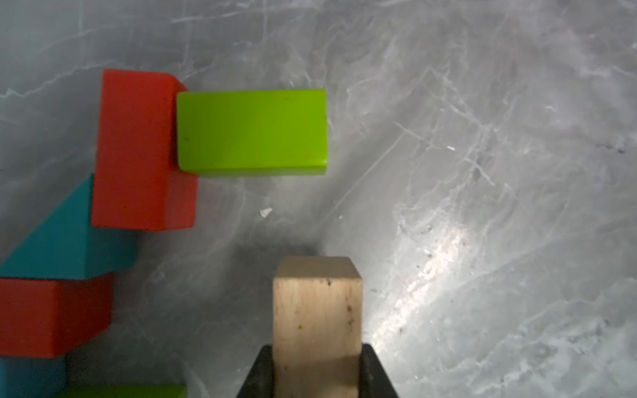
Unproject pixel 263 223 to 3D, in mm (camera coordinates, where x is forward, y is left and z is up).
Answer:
(133, 28, -12)

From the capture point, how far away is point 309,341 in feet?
0.26

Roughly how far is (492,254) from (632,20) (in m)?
0.14

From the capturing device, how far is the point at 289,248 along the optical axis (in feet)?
0.43

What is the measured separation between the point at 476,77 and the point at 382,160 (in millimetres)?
64

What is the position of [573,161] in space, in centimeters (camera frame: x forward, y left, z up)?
(13.2, -13.3, 1.8)

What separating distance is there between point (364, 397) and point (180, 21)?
0.580ft

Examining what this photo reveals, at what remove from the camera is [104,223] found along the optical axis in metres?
0.10

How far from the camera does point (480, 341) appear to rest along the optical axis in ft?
0.42

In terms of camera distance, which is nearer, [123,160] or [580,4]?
[123,160]

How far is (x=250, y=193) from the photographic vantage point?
5.28 inches

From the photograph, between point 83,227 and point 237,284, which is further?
point 237,284

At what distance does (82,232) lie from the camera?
10.5cm

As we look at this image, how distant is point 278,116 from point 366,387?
0.307 feet

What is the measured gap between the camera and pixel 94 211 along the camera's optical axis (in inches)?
4.08

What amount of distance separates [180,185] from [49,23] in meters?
0.11

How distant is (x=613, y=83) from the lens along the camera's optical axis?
13.4 centimetres

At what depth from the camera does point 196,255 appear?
0.13 m

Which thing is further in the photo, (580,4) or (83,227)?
(580,4)

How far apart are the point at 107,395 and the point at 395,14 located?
0.23 m

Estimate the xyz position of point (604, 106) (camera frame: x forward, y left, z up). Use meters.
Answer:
(0.133, -0.149, 0.045)
